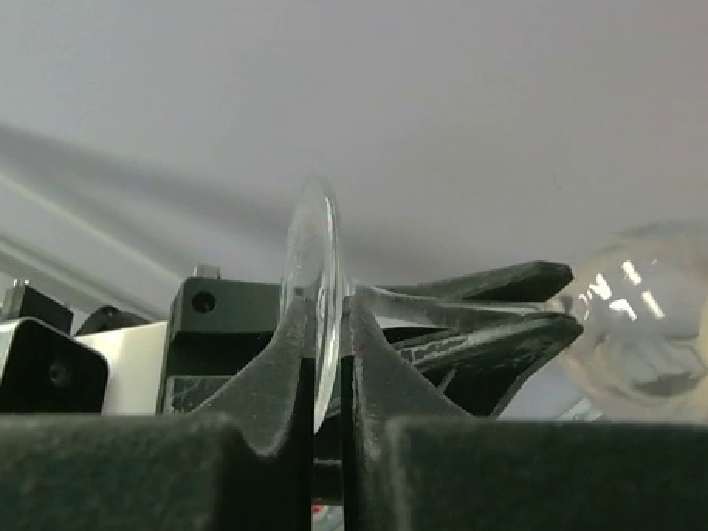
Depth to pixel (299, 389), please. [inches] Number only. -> 3.5
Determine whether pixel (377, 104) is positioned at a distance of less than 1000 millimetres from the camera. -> Yes.
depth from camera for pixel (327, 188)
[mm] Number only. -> 653
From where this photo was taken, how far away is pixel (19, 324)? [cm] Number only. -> 17.4
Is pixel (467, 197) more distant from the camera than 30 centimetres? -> Yes.
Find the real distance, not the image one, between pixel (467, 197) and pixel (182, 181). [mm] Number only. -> 325
